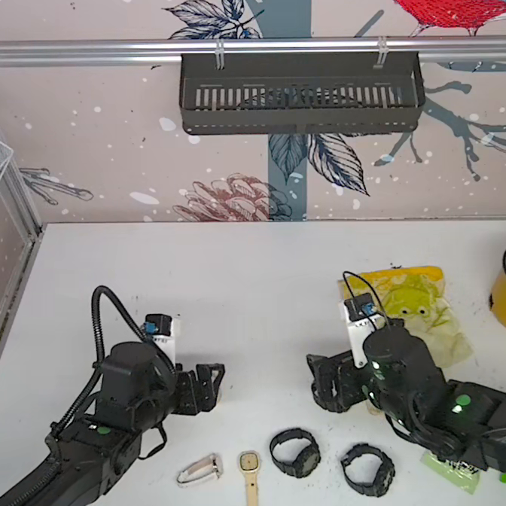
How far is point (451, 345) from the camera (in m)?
1.014
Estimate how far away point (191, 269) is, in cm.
115.2
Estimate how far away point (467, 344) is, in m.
1.025
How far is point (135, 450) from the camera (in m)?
0.666
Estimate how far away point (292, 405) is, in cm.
95.2
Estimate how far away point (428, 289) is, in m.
1.092
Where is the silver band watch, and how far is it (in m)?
(208, 467), 0.879 m
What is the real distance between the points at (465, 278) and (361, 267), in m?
0.217
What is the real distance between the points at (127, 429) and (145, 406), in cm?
6.1
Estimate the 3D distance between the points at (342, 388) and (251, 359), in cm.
33.9
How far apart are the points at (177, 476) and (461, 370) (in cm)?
53.1
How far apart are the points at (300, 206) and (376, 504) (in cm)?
65.9
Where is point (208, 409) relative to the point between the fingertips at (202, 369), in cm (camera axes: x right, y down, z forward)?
1.9, 4.2, -9.0
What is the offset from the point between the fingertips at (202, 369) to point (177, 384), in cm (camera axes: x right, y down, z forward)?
-2.4, 0.3, -10.1
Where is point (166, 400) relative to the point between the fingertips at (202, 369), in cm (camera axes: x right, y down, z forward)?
-3.4, 2.1, -12.6
